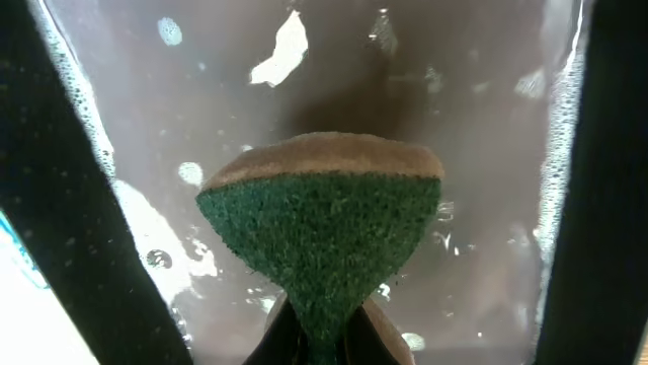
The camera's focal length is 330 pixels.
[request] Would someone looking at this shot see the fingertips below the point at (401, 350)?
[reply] no
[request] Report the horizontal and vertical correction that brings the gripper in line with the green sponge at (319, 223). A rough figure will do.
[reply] left 0 cm, up 3 cm
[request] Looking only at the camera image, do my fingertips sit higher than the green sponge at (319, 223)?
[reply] no
